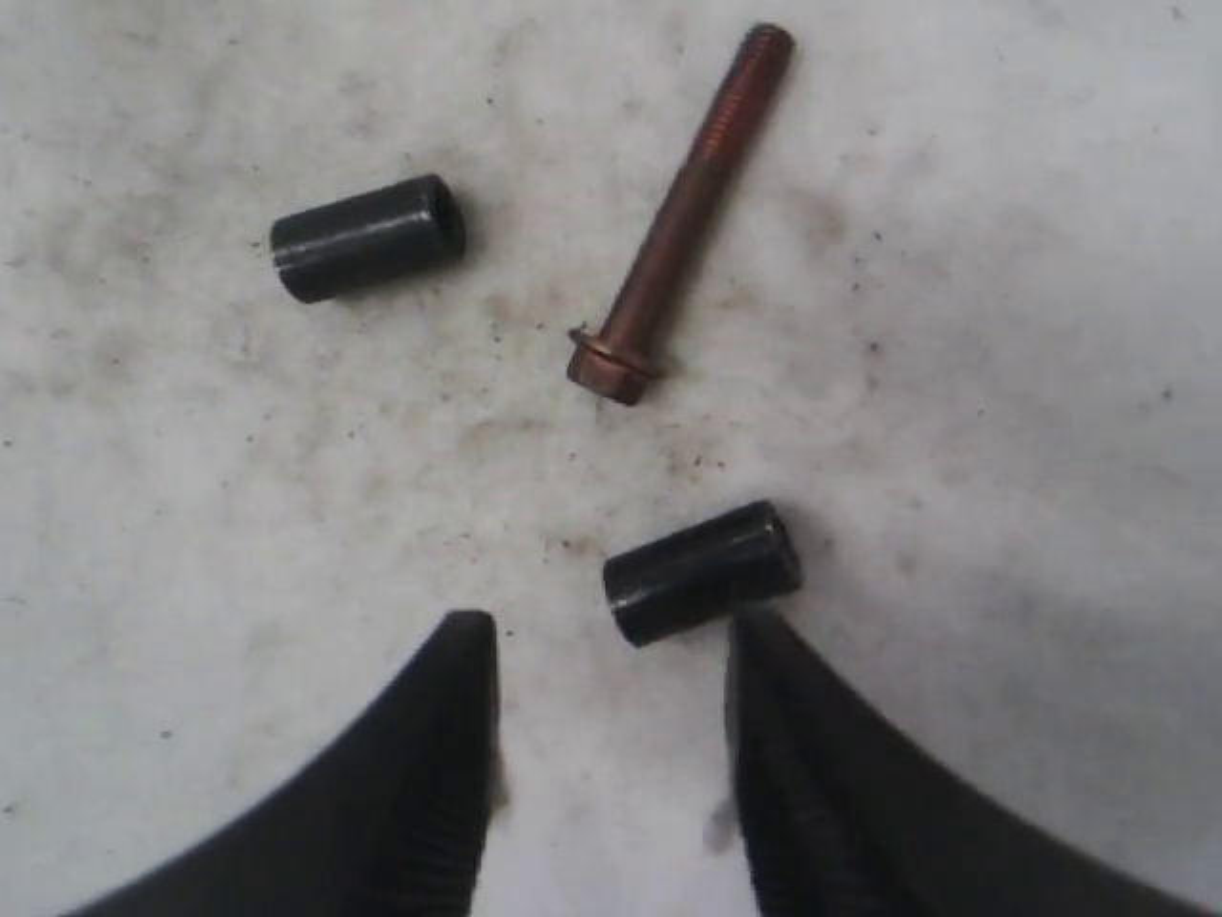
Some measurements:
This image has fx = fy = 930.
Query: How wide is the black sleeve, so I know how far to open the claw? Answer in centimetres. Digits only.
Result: 1.7
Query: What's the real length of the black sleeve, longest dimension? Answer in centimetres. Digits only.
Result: 3.6
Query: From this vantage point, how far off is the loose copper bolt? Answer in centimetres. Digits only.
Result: 17.3
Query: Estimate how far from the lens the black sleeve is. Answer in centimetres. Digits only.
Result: 17.0
